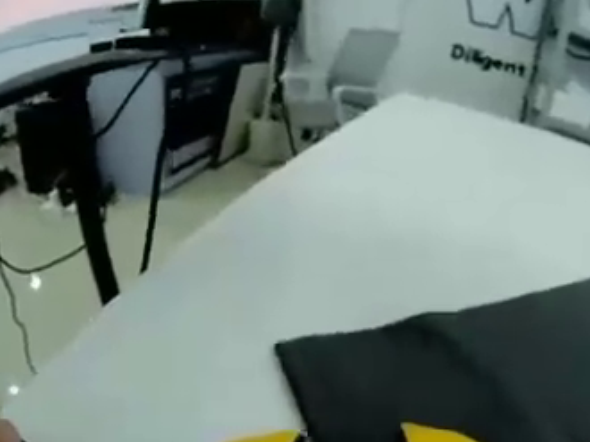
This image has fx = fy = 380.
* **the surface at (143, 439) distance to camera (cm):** 12.6
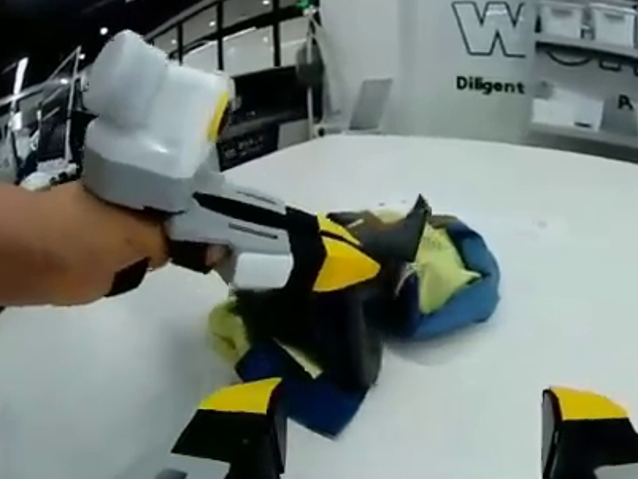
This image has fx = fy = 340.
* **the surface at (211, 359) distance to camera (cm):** 24.7
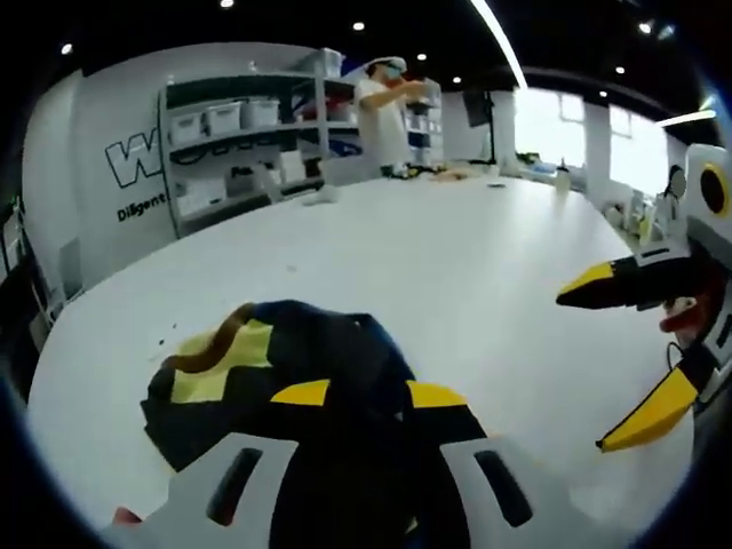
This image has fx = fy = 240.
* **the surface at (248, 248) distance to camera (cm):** 46.5
